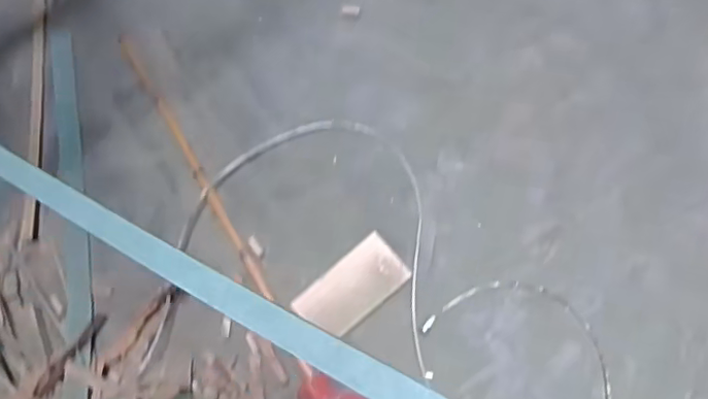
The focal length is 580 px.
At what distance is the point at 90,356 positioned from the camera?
139.3 centimetres

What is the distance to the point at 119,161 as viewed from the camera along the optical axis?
1.485m

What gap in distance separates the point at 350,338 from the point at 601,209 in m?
0.671

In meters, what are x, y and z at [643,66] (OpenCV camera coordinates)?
(0.707, -0.319, 1.437)

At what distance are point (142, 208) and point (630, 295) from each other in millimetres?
1190

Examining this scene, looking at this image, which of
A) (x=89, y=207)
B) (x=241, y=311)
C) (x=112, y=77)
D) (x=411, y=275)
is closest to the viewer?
(x=241, y=311)

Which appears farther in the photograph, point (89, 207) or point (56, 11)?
point (56, 11)

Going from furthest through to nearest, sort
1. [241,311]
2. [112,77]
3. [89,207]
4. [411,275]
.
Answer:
[112,77] → [411,275] → [89,207] → [241,311]

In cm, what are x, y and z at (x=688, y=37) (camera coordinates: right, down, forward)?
(81.6, -38.9, 143.8)

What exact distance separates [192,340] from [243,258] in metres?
0.231

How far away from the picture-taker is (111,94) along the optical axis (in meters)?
1.623

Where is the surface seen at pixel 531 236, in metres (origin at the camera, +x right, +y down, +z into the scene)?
(0.426, 0.092, 1.383)

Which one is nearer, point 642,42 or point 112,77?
point 642,42

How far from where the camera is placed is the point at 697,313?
1.292 m

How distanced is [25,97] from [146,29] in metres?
0.412

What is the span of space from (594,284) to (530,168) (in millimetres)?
315

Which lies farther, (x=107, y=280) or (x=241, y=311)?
(x=107, y=280)

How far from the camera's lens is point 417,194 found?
1.451m

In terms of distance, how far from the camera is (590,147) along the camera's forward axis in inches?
55.79

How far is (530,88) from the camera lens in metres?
1.463

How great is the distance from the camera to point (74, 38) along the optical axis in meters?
1.652

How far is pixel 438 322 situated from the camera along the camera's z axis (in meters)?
1.359

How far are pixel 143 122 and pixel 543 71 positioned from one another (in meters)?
1.002
